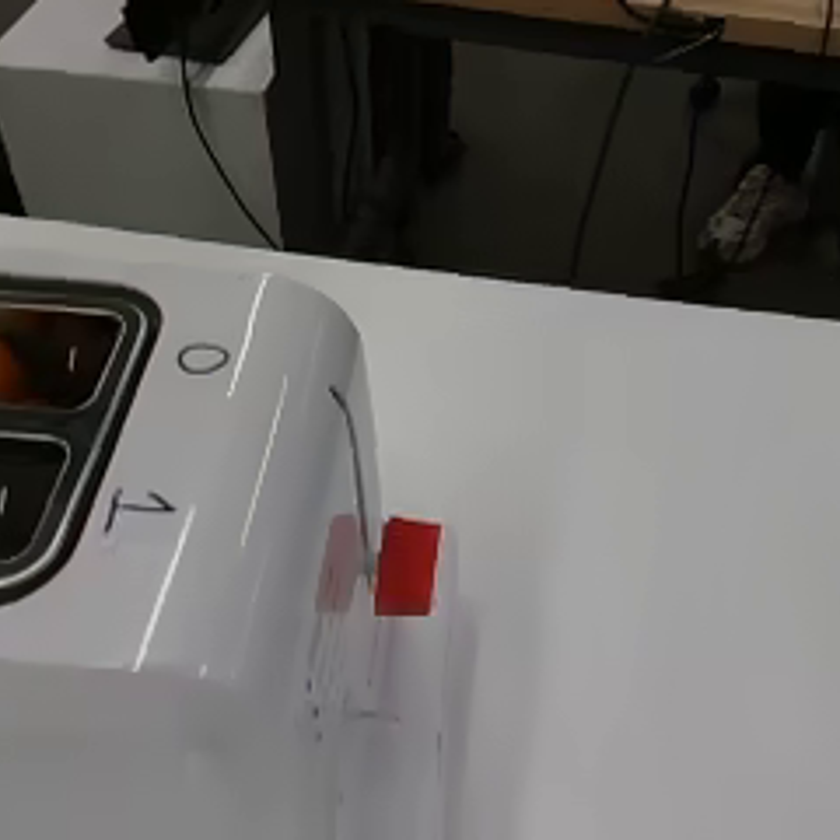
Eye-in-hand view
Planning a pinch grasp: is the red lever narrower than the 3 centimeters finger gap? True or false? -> true
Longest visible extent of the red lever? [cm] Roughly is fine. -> 3 centimeters, roughly.
